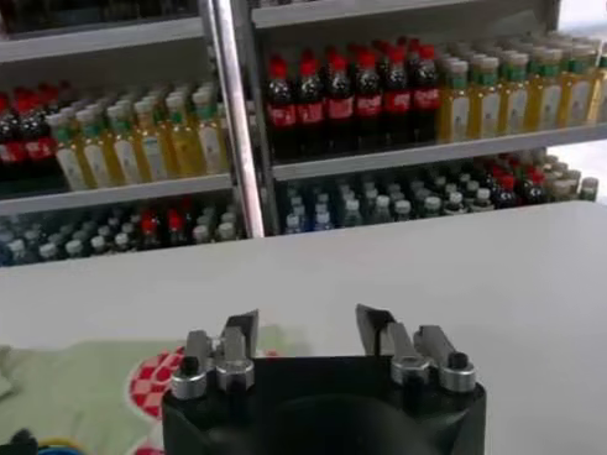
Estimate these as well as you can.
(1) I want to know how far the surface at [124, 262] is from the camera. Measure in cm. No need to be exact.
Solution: 51 centimeters
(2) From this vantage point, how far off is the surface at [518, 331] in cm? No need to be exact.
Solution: 34 centimeters
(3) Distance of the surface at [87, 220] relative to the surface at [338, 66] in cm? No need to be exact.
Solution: 89 centimeters
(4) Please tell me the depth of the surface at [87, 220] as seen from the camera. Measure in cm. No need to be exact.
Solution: 127 centimeters
